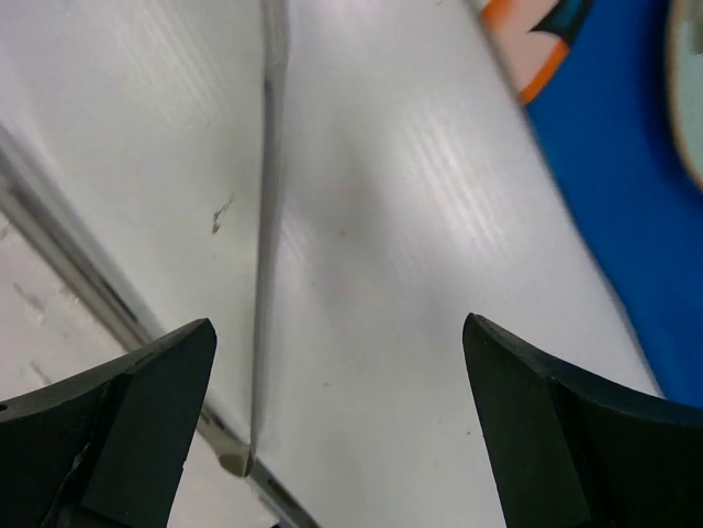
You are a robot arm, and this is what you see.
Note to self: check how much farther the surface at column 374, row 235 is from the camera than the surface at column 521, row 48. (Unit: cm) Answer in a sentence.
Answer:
The depth of the surface at column 374, row 235 exceeds that of the surface at column 521, row 48 by 3.6 cm.
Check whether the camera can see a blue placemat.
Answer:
yes
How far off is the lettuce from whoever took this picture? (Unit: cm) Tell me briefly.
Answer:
I don't see the lettuce anywhere in the frame.
